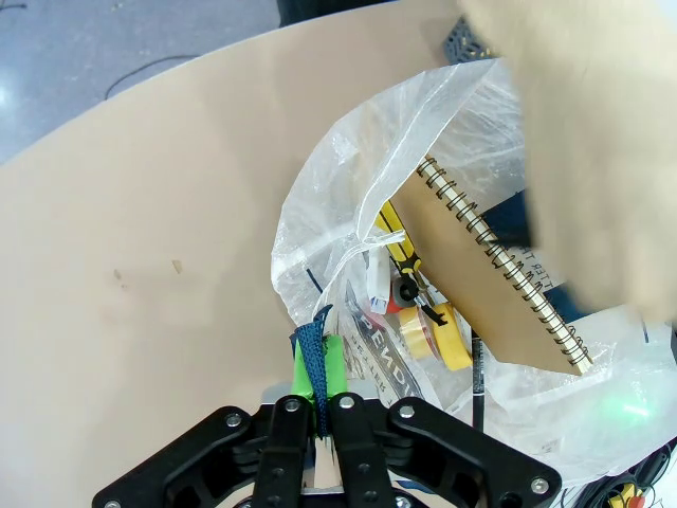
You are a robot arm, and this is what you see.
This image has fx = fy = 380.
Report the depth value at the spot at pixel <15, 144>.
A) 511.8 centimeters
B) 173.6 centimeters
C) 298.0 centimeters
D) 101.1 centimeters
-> D)
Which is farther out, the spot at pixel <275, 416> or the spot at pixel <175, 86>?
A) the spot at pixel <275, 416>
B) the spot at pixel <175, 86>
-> B)
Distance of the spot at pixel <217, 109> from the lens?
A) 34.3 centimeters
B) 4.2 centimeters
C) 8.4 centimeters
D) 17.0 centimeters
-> A)
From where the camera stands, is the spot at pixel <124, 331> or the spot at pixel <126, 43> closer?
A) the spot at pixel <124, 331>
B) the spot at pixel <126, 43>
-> A)
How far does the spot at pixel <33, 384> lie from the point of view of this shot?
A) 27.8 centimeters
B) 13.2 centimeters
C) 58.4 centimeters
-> A)
